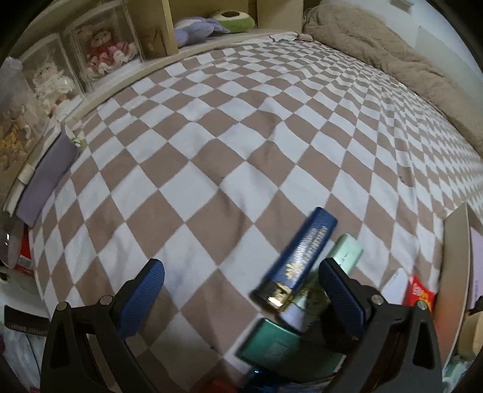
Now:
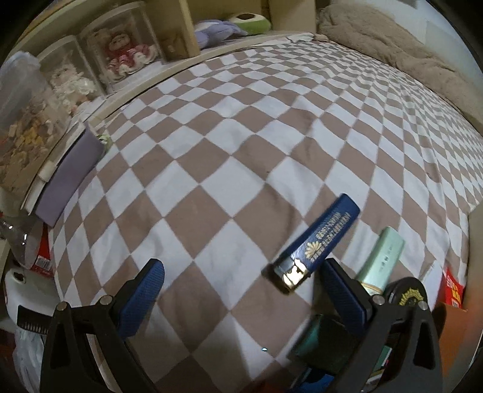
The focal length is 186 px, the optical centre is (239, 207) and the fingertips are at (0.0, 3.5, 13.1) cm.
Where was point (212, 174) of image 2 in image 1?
[170, 179]
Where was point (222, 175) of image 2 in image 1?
[179, 180]
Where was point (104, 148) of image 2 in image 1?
[78, 151]
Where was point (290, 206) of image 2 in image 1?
[241, 212]
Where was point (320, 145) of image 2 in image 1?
[280, 149]
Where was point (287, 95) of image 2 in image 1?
[256, 96]
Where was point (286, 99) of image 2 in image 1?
[253, 101]
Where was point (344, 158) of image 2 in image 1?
[305, 162]
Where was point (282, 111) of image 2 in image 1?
[247, 114]
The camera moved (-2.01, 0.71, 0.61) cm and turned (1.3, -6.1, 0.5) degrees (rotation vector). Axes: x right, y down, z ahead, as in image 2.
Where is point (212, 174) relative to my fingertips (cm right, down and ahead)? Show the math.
In image 1: (170, 179)
Lens distortion: too large to triangulate
Depth by eye ≈ 14.6 cm
Right of the camera = (x - centre x) × depth / focal length = (212 - 239) × 14.6 / 186 = -2.1 cm
Down from the camera = (y - centre y) × depth / focal length = (174 - 207) × 14.6 / 186 = -2.6 cm
From the fingertips = (right, down, depth) - fingertips = (-2.1, -2.6, 14.6) - (0.0, 3.5, 13.1) = (-2.1, -6.1, 1.5) cm
Would closing now pinch that exact spot? no
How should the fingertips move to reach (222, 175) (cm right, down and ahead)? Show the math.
In image 1: (179, 180)
Lens distortion: too large to triangulate
Depth by eye ≈ 14.5 cm
Right of the camera = (x - centre x) × depth / focal length = (222 - 239) × 14.5 / 186 = -1.3 cm
Down from the camera = (y - centre y) × depth / focal length = (175 - 207) × 14.5 / 186 = -2.5 cm
From the fingertips = (right, down, depth) - fingertips = (-1.3, -2.5, 14.5) - (0.0, 3.5, 13.1) = (-1.3, -6.0, 1.4) cm
Would closing now pinch that exact spot? no
